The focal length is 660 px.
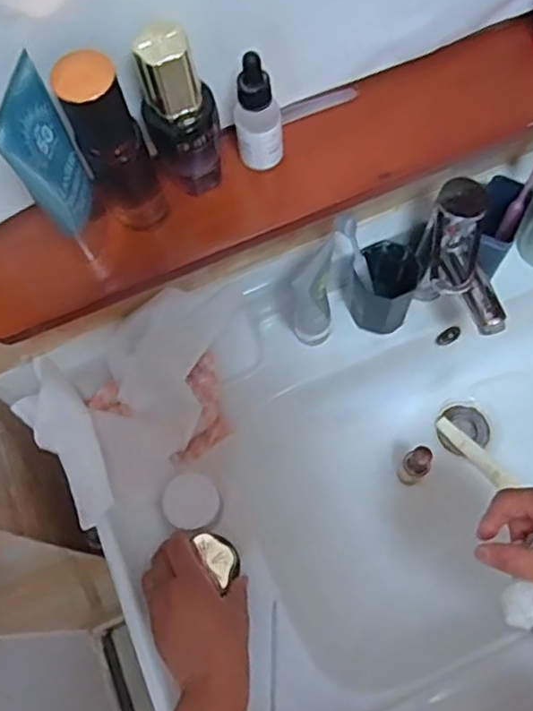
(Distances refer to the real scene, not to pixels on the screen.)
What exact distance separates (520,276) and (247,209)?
0.405 metres

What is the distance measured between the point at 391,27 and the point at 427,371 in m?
0.447

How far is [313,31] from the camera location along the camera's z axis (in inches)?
16.27

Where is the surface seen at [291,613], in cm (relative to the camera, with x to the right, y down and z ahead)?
(2.3, 23.4, 60.4)

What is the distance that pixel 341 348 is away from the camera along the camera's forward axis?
712 millimetres

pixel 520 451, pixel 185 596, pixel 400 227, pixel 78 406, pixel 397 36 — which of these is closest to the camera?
pixel 397 36

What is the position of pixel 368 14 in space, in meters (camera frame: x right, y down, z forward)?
(0.064, -0.214, 0.413)

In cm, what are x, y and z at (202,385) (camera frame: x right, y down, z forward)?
(-6.1, 2.9, 64.3)

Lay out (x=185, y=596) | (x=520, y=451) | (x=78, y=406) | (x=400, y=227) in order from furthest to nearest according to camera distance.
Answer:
(x=520, y=451) → (x=400, y=227) → (x=78, y=406) → (x=185, y=596)

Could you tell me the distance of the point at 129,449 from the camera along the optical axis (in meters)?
0.634

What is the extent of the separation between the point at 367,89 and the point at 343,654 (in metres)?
0.483

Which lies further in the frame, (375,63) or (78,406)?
(78,406)

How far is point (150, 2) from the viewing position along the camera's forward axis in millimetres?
344

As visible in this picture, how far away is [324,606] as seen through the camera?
2.081 feet

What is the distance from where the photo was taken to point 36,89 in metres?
0.335

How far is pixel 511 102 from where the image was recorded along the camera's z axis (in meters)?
0.470

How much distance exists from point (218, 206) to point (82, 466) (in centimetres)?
26.7

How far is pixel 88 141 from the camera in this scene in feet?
1.189

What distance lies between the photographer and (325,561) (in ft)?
2.186

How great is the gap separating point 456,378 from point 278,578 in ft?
1.075

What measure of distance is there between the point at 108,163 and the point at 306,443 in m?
0.421

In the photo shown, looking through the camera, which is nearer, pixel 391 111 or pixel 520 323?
pixel 391 111

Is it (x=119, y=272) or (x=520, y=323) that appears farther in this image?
(x=520, y=323)
